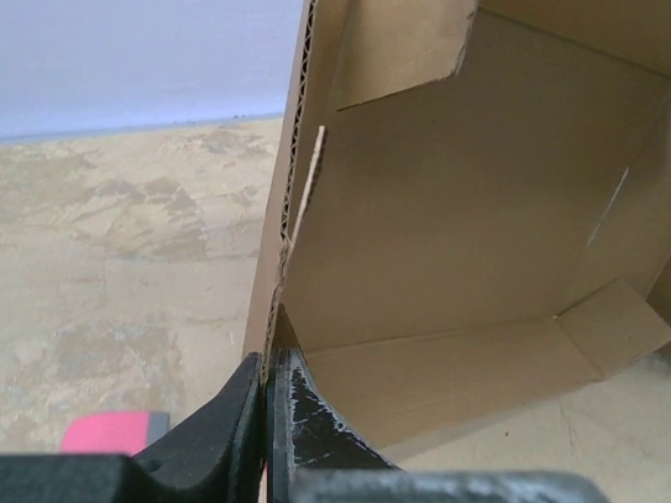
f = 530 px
Estimate the distance from the camera to the spot at pixel column 92, row 268. Round it.
Roughly 0.36 m from the viewpoint.
Can you tell how far the spot at pixel column 397, row 58 is from the camera? Round it.
Roughly 0.13 m.
I'd like the distance from the camera to the spot at pixel column 89, row 423. Round it.
Maybe 0.26 m.
Depth of the spot at pixel column 320, row 273 from the viewer? Round it.
I'd say 0.25 m.
